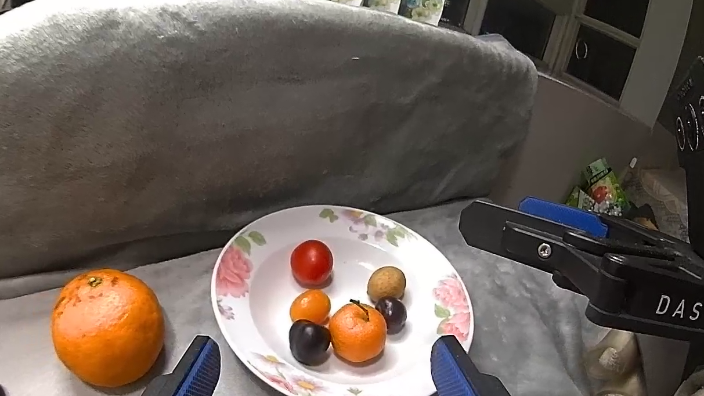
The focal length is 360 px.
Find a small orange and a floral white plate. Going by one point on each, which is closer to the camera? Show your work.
Small orange: pixel (356, 328), depth ≈ 20.7 cm
Floral white plate: pixel (253, 286), depth ≈ 24.1 cm
Comparison: 20.7 < 24.1
Answer: small orange
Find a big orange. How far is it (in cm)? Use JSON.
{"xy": [108, 320], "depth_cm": 15.8}
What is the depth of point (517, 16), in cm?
118.6
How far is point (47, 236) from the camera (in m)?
0.196
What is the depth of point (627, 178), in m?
0.759
